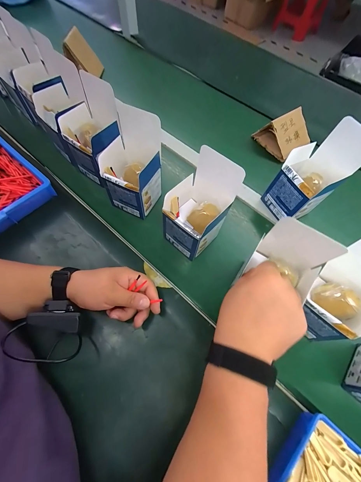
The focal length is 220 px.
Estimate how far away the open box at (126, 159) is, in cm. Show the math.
Edges: (129, 105), (129, 213)
Physical size ≈ 21.6 cm
Size in pixels = 213 - 105 = 108 px
Depth = focal length * physical size / size in pixels = 220 * 21.6 / 108 = 44.0 cm
